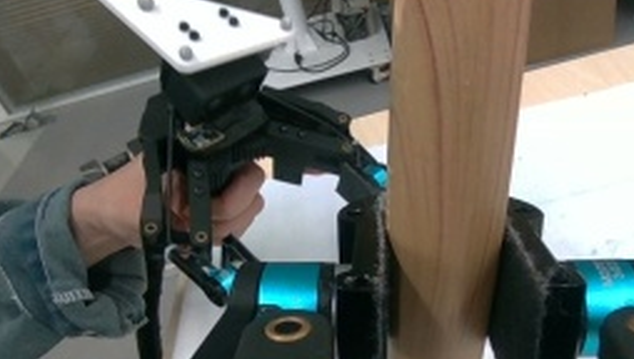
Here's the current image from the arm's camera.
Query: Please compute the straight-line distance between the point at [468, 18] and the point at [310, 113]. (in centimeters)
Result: roughly 24.8 centimeters
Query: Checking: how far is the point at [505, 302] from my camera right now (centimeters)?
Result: roughly 8.5 centimeters
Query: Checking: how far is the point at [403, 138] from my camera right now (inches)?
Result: roughly 3.1 inches
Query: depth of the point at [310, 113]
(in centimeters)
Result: roughly 31.6 centimeters
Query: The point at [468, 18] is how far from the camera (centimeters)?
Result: roughly 7.0 centimeters
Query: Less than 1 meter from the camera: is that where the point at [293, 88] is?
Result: no
